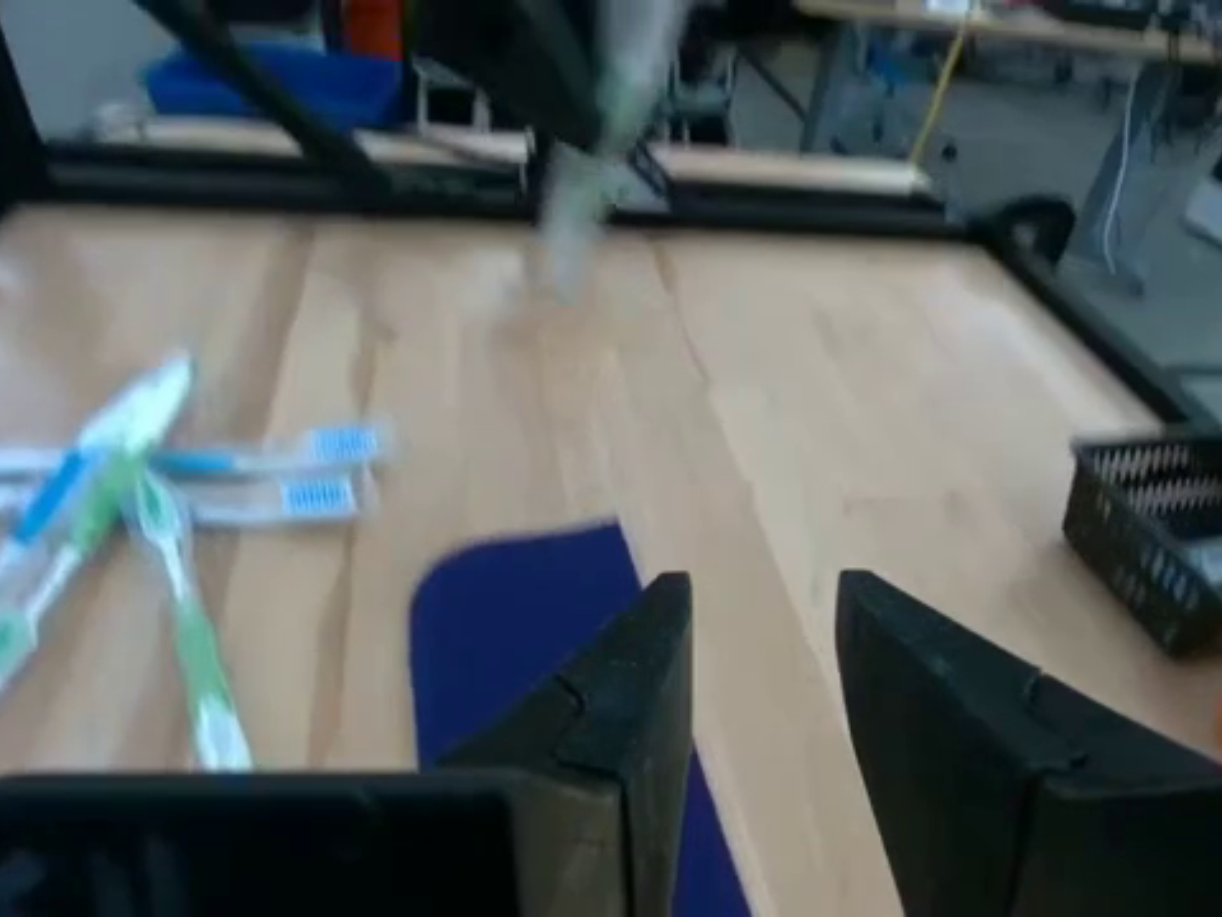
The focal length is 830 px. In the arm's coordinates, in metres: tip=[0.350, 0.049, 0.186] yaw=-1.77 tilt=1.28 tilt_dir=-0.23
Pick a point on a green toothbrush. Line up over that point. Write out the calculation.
Green toothbrush: at (159, 513)
Going straight down, the gripper lands: below the image
Offset right in the image ≈ -0.218 m
Offset up in the image ≈ 0.190 m
Image right, in the arm's axes = (cos(yaw), sin(yaw)) = (cos(-1.77), sin(-1.77)) = (-0.198, -0.980)
Image up, in the arm's axes = (-sin(yaw), cos(yaw)) = (0.980, -0.198)
Move = offset right · image right + offset up · image up = -0.218 · (-0.198, -0.980) + 0.190 · (0.980, -0.198) = (0.229, 0.176) m
Goal = tip + move = (0.350, 0.049) + (0.229, 0.176) = (0.579, 0.225) m
Distance to move = √(0.229² + 0.176²) = 0.289 m
Already lined up (within 0.02 m)? 0.289 ≥ 0.02, so no
